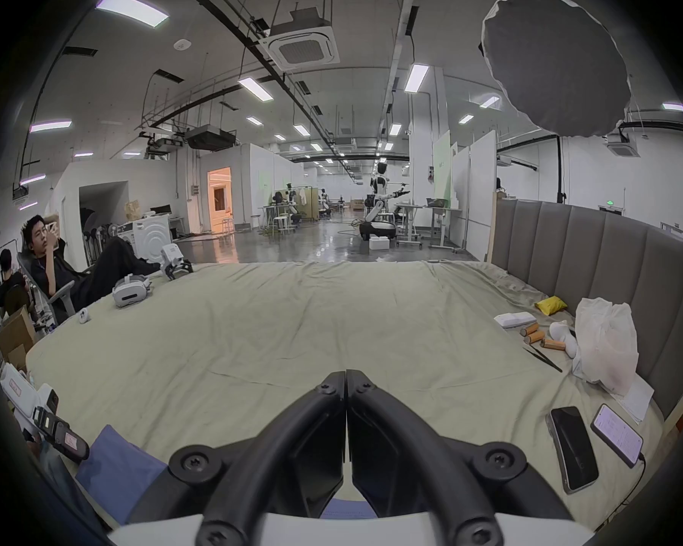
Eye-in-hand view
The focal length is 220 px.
Let me check the distance from the point at x=252, y=353 to the point at x=288, y=234.
(A) 17.0 ft
(B) 24.4 ft
(C) 11.9 ft
=> A
Depth order question: does the point at x=246, y=110 come after the point at x=437, y=150 going away from the camera?
(A) No
(B) Yes
=> B
So how much further back is the point at x=344, y=231 than the point at x=451, y=331, then?
(A) 16.2 ft
(B) 31.0 ft
=> A
Tell me the distance from the camera to the point at x=415, y=375.
(A) 5.9 ft
(B) 1.1 ft
(C) 3.4 ft
(D) 2.0 ft
=> B
